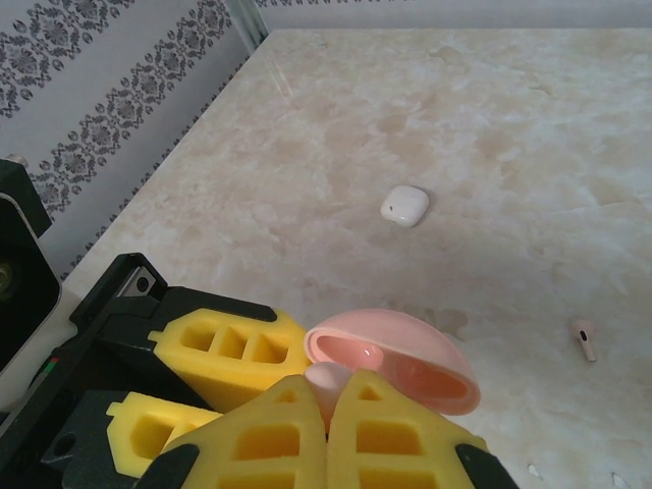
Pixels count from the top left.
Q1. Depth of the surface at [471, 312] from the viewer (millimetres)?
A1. 360 mm

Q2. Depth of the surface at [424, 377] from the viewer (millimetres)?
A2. 106 mm

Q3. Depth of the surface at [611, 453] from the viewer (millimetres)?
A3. 276 mm

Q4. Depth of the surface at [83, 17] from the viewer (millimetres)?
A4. 567 mm

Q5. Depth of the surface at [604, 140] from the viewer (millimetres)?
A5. 405 mm

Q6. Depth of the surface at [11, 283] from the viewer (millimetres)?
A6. 125 mm

